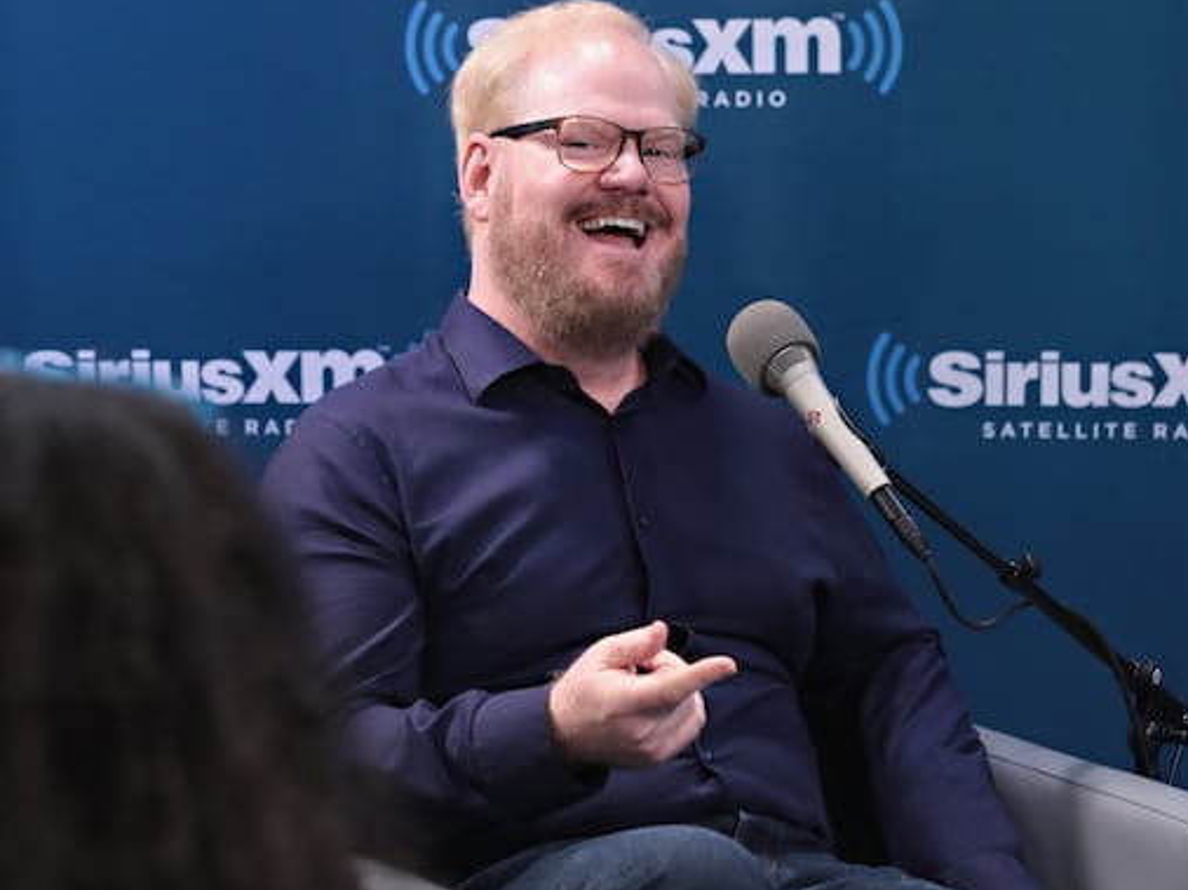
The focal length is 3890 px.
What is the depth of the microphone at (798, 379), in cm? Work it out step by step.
Edges: (725, 336), (927, 545)
Actual size parallel to the image plane ~ 35.3 cm
Size in the image = sqrt((927 - 725)**2 + (545 - 336)**2) = 291 px
Distance = focal length * actual size / size in the image = 3890 * 35.3 / 291 = 471.9 cm
